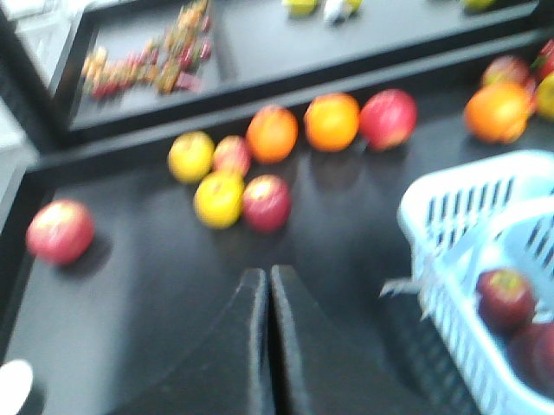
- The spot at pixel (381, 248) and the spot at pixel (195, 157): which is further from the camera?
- the spot at pixel (195, 157)
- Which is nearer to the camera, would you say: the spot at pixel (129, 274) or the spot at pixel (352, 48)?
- the spot at pixel (129, 274)
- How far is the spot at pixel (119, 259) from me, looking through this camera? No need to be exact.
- 70 cm
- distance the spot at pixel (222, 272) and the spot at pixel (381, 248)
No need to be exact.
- 24 cm
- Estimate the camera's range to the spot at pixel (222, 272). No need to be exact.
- 64 cm
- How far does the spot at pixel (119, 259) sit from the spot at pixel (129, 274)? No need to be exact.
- 4 cm
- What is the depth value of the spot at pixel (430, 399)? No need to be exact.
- 47 cm
